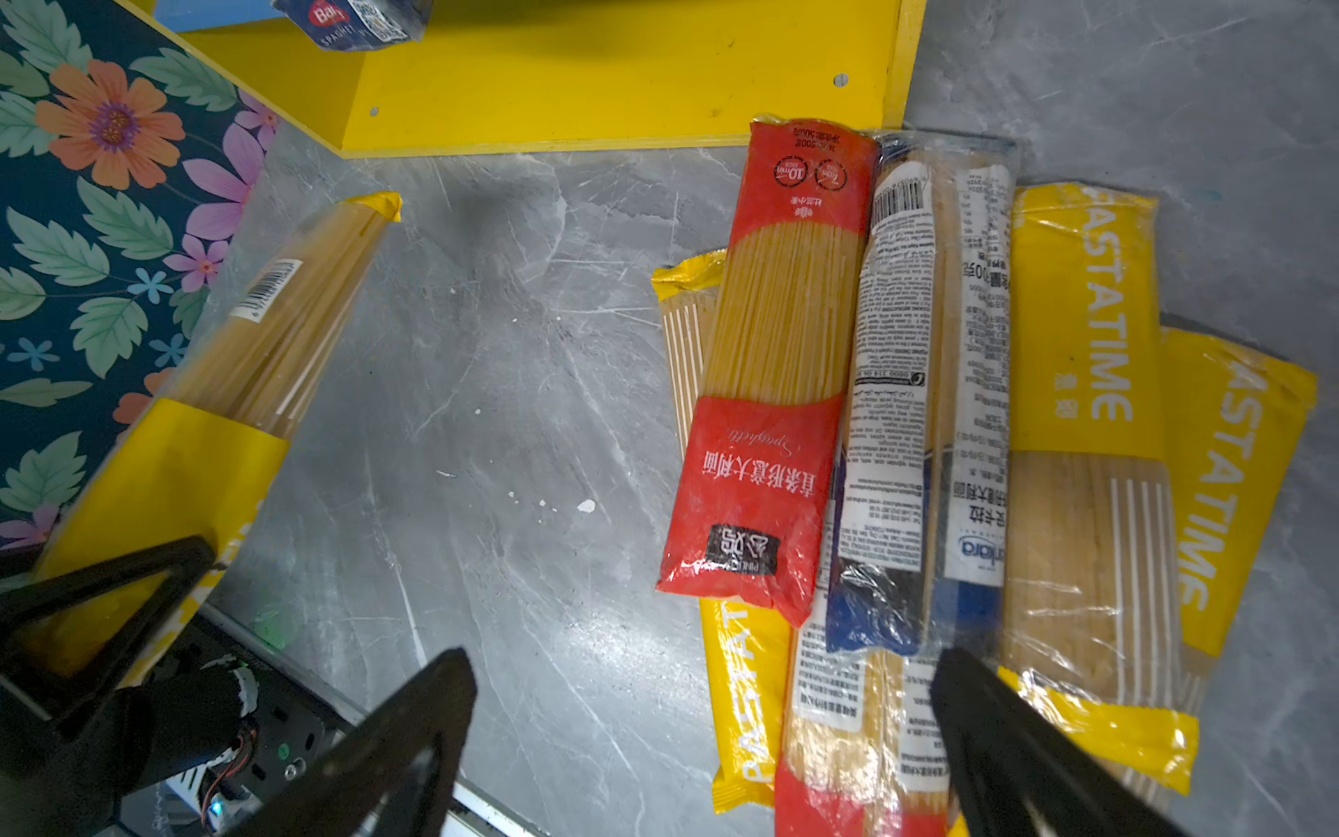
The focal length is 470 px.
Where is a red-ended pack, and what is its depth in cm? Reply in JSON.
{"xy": [746, 527], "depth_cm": 23.8}
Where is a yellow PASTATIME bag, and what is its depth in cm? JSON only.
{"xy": [1085, 399], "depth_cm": 22.9}
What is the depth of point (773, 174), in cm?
29.8
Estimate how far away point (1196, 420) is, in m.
0.227
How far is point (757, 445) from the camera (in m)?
0.250
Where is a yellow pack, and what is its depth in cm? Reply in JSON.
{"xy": [1238, 399], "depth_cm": 22.5}
